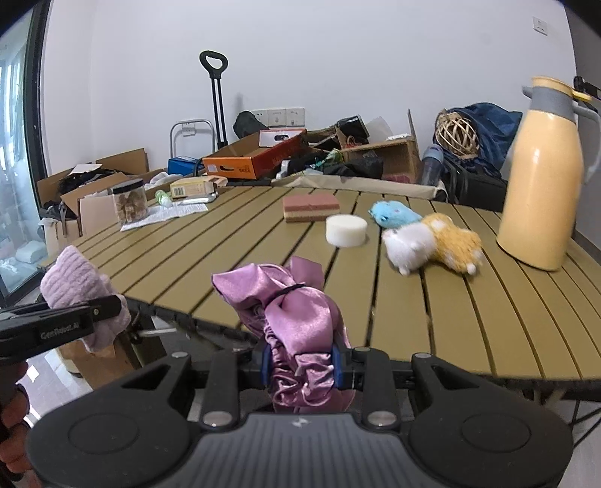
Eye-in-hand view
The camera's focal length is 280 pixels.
The z-distance from the camera to the pink sponge block at pixel (311, 207) is 48.9 cm.
The 3D distance between the white foam disc at pixel (346, 230) and the pink sponge block at pixel (311, 207) comes to 11.6 cm.
The estimated depth of the shiny purple satin cloth at pixel (293, 311) from the camera is 12.6 cm.
Measured point to point, the table at pixel (469, 319) and the surface at (494, 176) are 88.8 cm apart.
